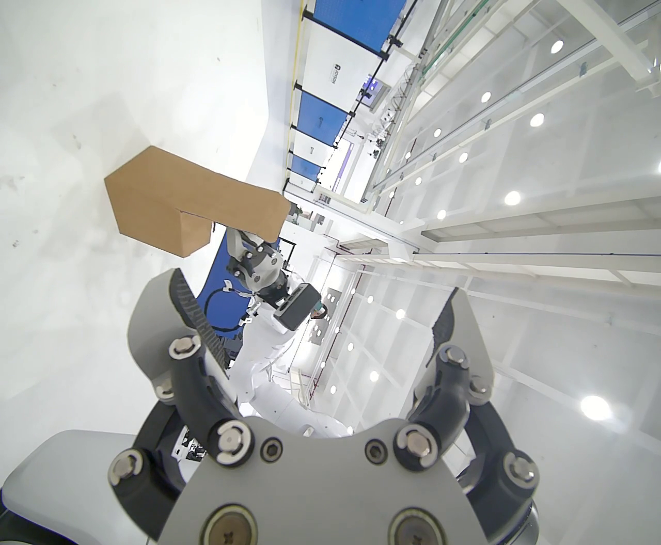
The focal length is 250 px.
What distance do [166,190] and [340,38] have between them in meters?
3.88

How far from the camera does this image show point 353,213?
7.95m

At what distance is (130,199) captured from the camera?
0.823 feet

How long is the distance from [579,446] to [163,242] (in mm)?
8473

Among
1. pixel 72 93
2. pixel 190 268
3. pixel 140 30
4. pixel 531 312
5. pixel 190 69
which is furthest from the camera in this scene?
pixel 531 312

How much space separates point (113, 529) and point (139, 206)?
0.38 metres

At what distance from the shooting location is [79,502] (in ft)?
0.83

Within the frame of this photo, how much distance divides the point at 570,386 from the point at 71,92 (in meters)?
8.47

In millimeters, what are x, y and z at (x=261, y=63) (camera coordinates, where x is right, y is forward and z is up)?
(-127, 498, 455)

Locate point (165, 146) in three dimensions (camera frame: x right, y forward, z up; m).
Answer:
(-0.204, 0.311, 0.173)

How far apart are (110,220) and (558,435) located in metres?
8.71

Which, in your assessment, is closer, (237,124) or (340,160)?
(237,124)

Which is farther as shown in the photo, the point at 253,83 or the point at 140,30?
the point at 253,83

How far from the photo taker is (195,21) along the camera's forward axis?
0.836ft

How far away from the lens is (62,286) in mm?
232

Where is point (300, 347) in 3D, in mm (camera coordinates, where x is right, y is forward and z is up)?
(-844, 10018, -2770)

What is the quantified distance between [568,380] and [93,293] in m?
8.43

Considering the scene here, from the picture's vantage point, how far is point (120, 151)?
0.24 metres

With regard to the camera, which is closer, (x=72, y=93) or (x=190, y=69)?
(x=72, y=93)

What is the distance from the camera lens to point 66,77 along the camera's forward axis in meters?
0.15

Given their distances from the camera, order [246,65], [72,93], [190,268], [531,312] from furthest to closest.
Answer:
[531,312], [190,268], [246,65], [72,93]

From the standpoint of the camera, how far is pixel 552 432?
553.0 cm

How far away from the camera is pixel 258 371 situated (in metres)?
0.58
